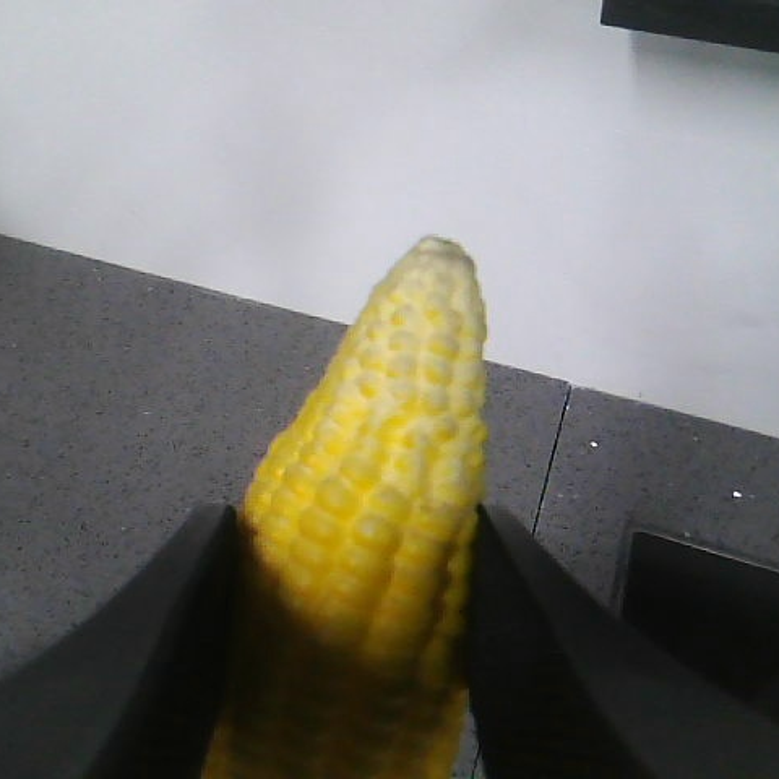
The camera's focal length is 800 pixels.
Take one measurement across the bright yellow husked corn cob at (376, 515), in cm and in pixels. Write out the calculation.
Physical size ≈ 3.3 cm
Edges: (247, 497), (474, 530)
Size in pixels = sqrt((474 - 247)^2 + (530 - 497)^2) = 229 px
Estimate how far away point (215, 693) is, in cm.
10.2
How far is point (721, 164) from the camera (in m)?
0.42
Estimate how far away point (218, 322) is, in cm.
65.0
